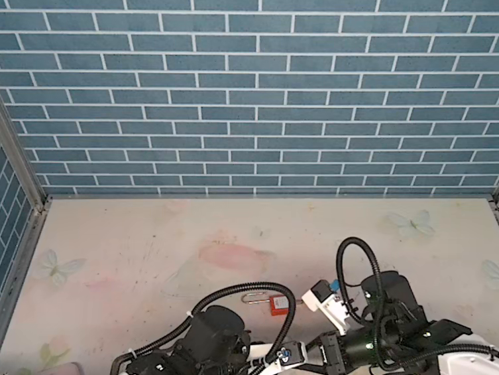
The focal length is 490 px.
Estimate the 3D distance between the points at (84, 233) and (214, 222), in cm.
31.2
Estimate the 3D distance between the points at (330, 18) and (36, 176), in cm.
79.1
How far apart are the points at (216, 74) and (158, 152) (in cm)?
26.2
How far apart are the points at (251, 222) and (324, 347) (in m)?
0.510
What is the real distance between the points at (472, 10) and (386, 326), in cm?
64.0
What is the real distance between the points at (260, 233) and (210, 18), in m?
0.481
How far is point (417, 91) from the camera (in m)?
1.040
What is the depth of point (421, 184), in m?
1.256
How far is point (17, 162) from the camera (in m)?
1.159
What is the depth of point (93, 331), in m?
0.999
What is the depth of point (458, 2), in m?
0.901
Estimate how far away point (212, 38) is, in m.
0.949
